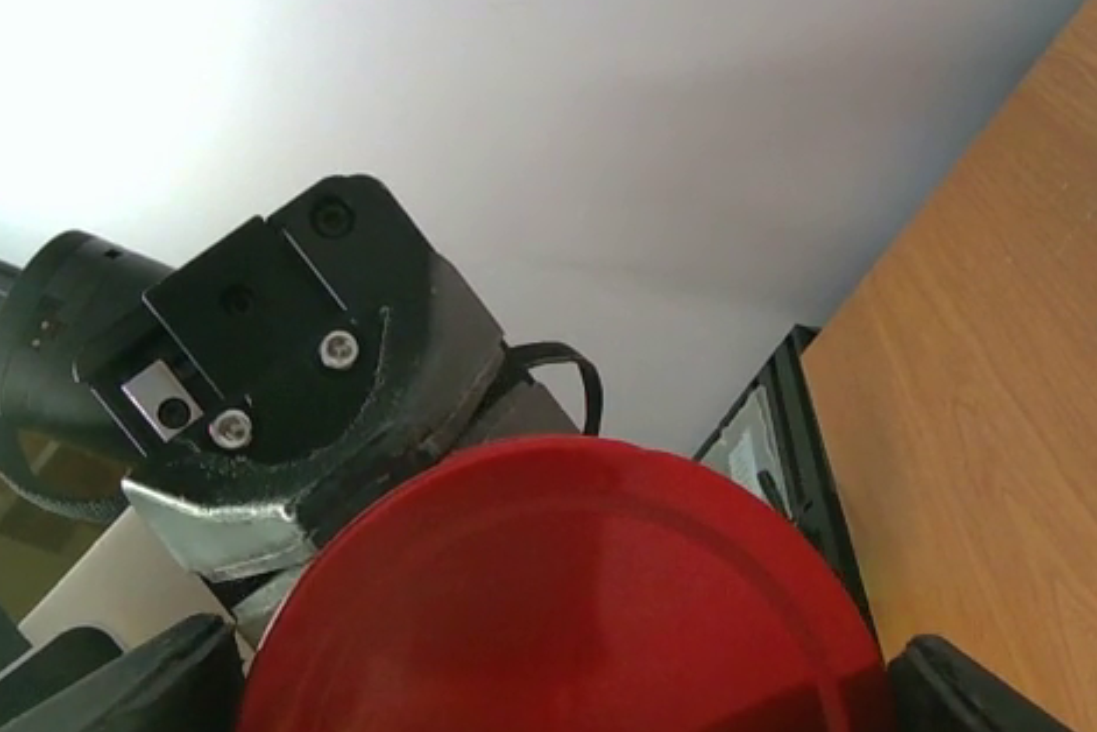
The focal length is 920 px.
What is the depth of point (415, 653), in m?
0.087
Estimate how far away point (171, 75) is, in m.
0.748
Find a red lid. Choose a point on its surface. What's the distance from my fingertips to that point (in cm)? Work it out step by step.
Where the fingertips would meet: at (572, 676), depth ≈ 9.5 cm
Red lid: at (569, 681), depth ≈ 8.8 cm
Ahead = object depth - fingertip depth = 8.8 - 9.5 = -0.7 cm
Right of the fingertips ≈ 0.0 cm
Down from the fingertips ≈ -0.2 cm
Distance = √(ahead² + right² + down²) = √((-0.7)² + 0.0² + (-0.2)²) = 0.7 cm
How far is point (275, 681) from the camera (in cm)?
8.4
